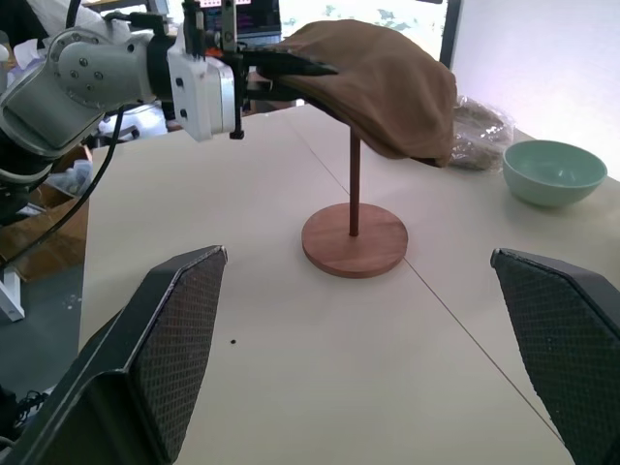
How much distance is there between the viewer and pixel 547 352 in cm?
8.0

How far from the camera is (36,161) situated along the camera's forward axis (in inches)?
12.74

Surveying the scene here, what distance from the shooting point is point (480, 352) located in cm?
37.0

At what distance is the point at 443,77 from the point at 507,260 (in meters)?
0.323

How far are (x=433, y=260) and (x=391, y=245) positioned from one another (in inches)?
2.10

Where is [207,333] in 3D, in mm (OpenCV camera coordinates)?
(-23, 23, 89)

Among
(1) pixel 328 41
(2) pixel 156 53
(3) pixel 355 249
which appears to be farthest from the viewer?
(3) pixel 355 249

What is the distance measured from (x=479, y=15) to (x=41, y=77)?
950 millimetres

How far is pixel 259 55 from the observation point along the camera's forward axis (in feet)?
0.981

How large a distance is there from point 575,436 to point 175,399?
0.075 metres

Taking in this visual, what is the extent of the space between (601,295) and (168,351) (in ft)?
0.254

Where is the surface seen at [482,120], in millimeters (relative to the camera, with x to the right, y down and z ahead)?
(317, -205, 693)

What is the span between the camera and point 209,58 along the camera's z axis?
27.0 cm

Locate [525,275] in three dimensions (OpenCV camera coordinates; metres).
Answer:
(0.050, 0.010, 0.087)

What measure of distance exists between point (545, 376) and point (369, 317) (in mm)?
337

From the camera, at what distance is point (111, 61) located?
0.912ft

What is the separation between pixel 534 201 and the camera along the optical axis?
53.7 cm

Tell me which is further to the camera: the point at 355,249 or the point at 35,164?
the point at 355,249

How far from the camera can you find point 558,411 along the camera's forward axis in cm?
7.7

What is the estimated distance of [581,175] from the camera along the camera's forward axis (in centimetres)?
57.1

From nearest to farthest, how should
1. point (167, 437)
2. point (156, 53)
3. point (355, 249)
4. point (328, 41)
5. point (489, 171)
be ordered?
1. point (167, 437)
2. point (156, 53)
3. point (328, 41)
4. point (355, 249)
5. point (489, 171)

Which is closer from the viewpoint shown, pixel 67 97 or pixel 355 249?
pixel 67 97

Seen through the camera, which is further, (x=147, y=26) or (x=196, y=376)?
(x=147, y=26)
